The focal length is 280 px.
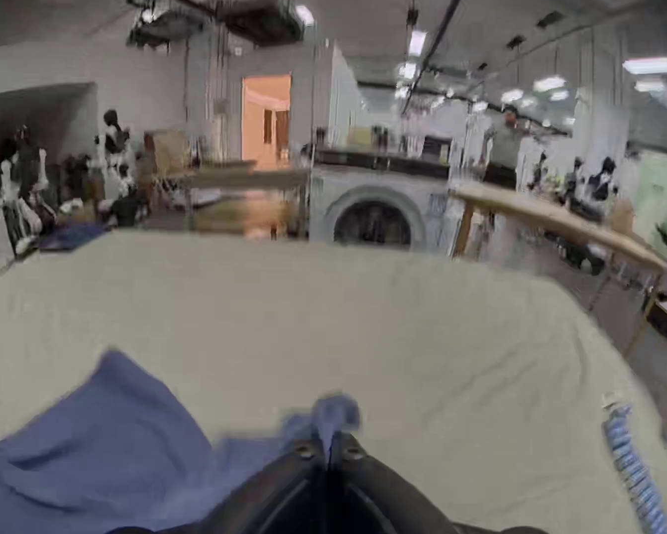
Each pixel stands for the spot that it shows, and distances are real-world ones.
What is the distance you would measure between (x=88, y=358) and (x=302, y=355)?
0.36m

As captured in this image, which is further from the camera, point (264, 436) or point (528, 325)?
point (528, 325)

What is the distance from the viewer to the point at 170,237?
2.847ft

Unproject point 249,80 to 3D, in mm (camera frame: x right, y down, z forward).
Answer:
(-1781, -4170, 5287)

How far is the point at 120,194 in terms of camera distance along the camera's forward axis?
9.718ft

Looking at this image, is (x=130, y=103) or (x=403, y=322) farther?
(x=130, y=103)

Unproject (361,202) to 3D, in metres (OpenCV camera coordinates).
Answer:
(0.119, -0.280, 1.216)

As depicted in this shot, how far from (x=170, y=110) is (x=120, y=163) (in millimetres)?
2626

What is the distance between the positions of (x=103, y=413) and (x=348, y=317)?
41.4 centimetres

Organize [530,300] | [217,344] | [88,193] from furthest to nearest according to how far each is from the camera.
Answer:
[88,193], [530,300], [217,344]

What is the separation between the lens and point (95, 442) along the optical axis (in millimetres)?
202

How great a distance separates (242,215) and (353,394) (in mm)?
1511

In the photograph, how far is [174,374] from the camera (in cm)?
33.5

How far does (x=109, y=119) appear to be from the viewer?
253.9cm

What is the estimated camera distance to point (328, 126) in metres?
5.54

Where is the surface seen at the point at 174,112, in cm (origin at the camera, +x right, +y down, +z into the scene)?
(-318.3, -332.8, 477.1)

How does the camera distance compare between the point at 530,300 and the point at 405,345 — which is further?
the point at 530,300

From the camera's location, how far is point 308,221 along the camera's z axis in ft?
4.22

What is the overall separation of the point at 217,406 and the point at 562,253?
168.31 inches

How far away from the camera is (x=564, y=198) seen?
3753 mm

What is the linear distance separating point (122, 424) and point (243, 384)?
168 mm

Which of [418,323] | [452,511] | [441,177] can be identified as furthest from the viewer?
[441,177]

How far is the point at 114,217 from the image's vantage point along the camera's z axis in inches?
114.13
